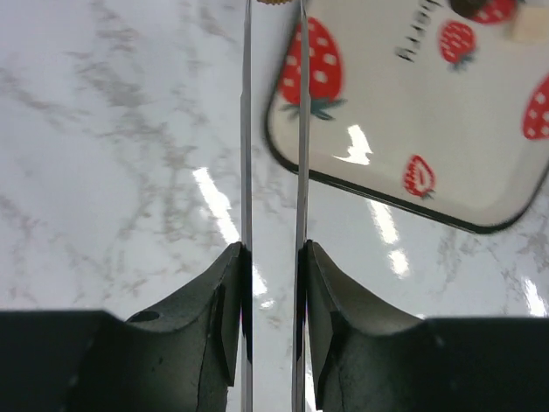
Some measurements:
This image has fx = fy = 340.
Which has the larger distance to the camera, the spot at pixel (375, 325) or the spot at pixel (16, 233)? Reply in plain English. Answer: In terms of distance to the camera, between the spot at pixel (375, 325) and the spot at pixel (16, 233) the larger belongs to the spot at pixel (16, 233).
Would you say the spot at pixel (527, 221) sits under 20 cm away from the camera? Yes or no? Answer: No.
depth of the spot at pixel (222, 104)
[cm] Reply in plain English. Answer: The spot at pixel (222, 104) appears at a camera distance of 31.0 cm.
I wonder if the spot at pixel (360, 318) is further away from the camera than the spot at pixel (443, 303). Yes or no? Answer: No.
